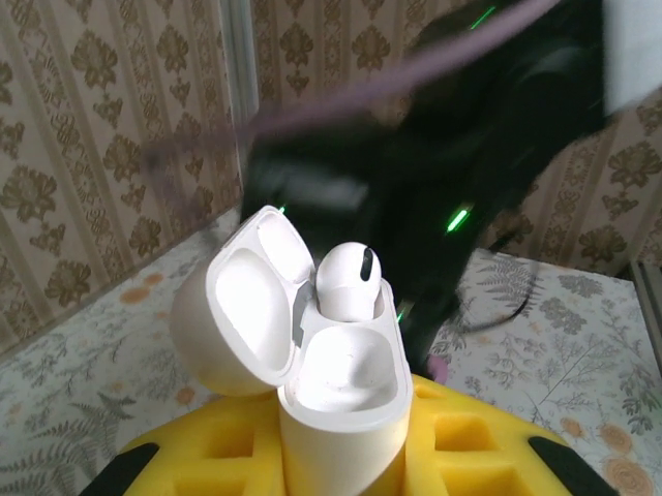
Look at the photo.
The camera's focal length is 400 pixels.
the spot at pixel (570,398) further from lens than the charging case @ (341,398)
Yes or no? Yes
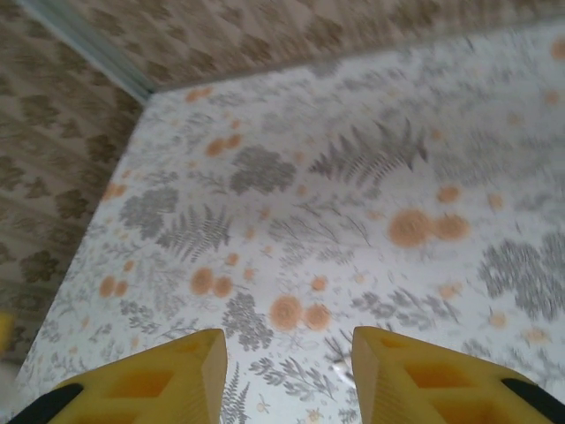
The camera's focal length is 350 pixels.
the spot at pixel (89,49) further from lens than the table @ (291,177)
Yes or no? Yes
